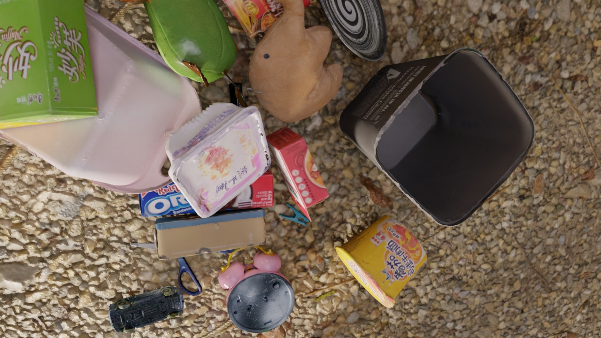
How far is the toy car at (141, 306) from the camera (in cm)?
72.6
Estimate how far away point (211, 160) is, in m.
0.562
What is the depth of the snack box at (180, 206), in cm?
68.9
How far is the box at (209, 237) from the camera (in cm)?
68.6
